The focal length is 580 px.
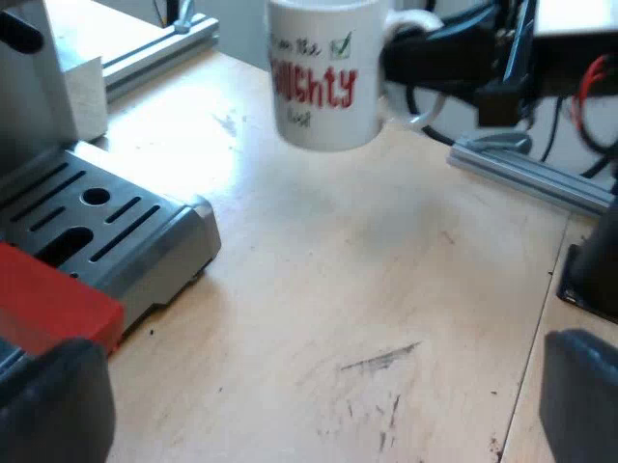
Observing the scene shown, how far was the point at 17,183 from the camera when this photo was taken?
403mm

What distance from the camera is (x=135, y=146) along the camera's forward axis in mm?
552

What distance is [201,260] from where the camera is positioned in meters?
0.430

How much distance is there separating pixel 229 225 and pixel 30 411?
403mm

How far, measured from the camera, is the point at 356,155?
0.601m

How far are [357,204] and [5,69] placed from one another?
0.298 meters

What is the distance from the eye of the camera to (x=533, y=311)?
474 millimetres

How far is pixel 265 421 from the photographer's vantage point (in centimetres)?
36.5

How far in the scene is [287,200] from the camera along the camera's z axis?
530 millimetres

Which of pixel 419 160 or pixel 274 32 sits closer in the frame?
pixel 274 32

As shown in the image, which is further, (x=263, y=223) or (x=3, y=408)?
(x=263, y=223)

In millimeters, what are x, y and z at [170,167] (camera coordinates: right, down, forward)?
(-134, -72, 537)

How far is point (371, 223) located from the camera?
52.4 cm

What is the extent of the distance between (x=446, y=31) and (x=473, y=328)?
0.738 feet

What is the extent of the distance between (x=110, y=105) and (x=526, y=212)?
1.400ft

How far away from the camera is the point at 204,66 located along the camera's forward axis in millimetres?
687

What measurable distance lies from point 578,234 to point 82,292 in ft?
1.649

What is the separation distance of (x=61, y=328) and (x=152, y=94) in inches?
20.03

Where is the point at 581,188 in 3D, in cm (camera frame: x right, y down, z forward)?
(26.1, -5.7, 58.2)

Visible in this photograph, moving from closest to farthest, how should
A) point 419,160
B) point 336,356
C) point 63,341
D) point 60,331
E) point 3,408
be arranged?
point 3,408
point 63,341
point 60,331
point 336,356
point 419,160

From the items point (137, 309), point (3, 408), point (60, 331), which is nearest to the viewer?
point (3, 408)

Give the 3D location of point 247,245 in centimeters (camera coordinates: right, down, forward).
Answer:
(-5.6, -0.1, 47.8)

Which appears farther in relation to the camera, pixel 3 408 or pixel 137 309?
pixel 137 309
